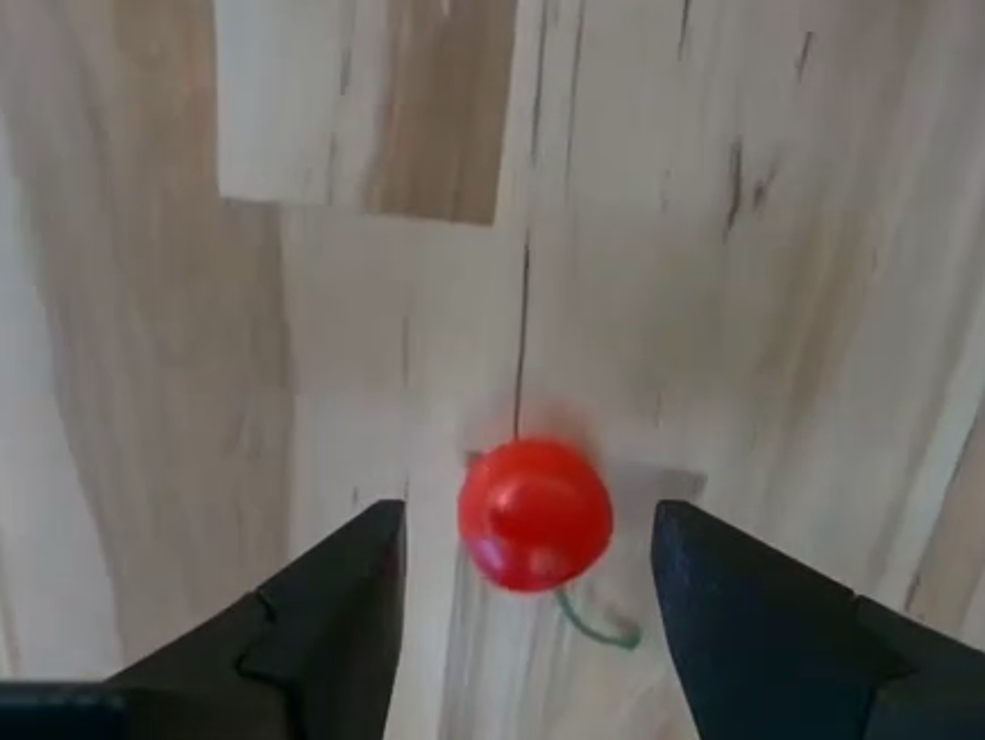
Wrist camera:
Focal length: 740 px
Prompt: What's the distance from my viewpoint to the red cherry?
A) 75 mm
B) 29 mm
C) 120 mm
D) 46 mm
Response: C

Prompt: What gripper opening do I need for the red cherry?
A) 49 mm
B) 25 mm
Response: B

